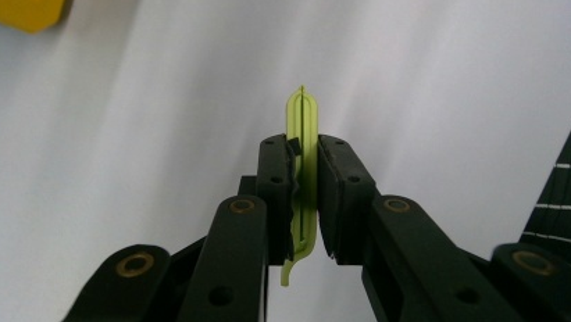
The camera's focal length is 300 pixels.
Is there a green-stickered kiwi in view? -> no
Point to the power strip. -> not visible
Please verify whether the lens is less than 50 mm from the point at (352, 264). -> no
